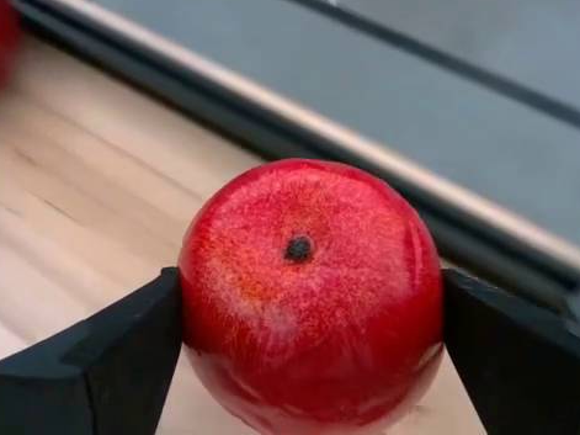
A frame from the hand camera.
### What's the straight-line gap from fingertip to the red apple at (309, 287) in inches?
0.9 inches

